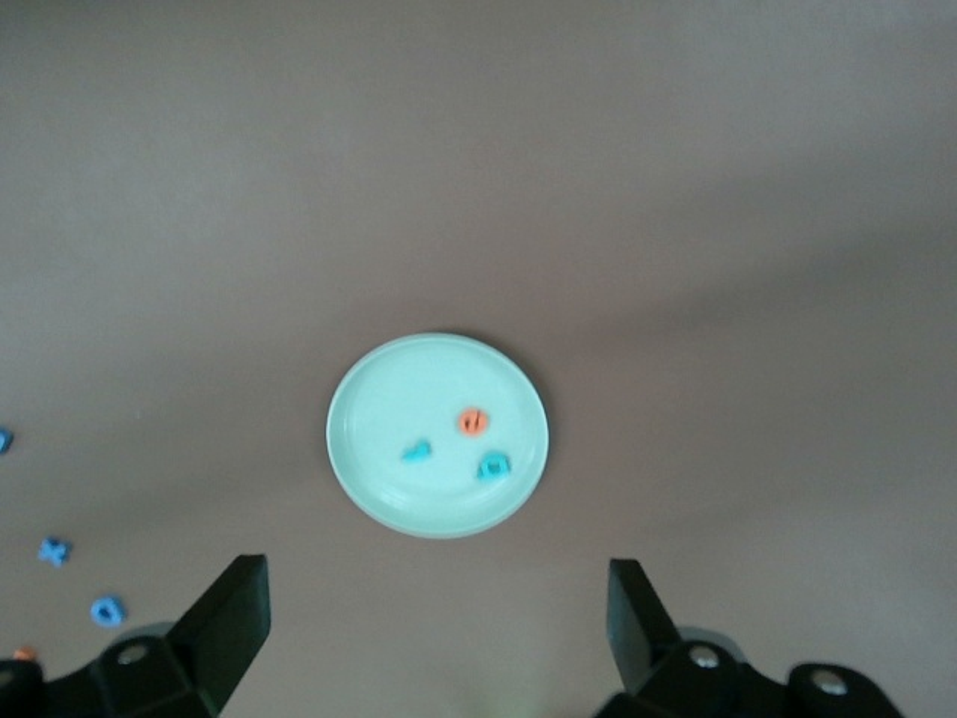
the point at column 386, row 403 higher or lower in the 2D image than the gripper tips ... higher
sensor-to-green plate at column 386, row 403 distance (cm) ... 52
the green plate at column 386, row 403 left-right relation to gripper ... left
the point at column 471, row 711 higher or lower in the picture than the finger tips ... lower
